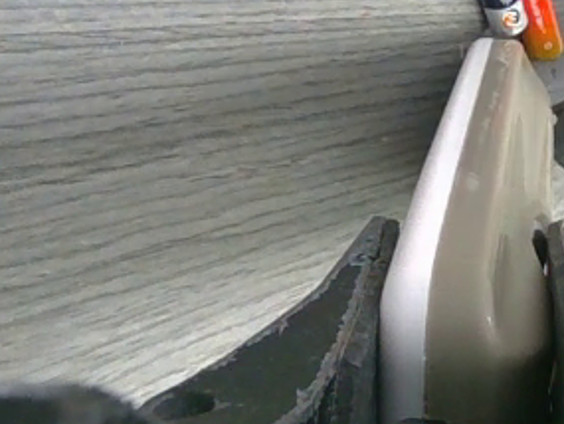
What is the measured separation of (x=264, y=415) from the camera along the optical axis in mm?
74

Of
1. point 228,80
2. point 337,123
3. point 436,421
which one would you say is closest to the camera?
point 436,421

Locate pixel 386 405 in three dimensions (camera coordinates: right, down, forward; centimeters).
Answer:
(1.3, 2.3, 10.3)

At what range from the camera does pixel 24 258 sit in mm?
147

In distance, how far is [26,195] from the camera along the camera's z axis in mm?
144

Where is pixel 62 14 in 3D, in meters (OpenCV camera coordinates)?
(-0.032, -0.030, 0.138)

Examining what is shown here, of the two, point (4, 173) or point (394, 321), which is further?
point (4, 173)

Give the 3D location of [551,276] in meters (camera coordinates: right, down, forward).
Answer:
(0.037, 0.009, 0.115)

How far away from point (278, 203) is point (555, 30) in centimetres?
9.5

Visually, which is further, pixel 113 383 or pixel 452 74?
pixel 452 74

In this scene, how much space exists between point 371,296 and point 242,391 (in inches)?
1.23

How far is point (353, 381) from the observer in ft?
0.278

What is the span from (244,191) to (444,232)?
6.7 cm

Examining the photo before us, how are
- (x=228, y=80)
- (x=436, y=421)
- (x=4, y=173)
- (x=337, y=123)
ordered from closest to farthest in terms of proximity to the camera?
1. (x=436, y=421)
2. (x=4, y=173)
3. (x=228, y=80)
4. (x=337, y=123)

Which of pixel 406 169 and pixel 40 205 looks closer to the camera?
pixel 40 205

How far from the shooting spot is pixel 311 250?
192 millimetres

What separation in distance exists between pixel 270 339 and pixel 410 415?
20 mm

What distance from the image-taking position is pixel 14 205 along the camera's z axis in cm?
14.3

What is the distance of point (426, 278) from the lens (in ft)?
0.342

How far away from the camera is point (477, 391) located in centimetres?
10.0

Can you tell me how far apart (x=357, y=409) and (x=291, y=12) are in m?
0.101

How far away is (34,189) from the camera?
14.4 cm

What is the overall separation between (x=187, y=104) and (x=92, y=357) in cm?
4.6
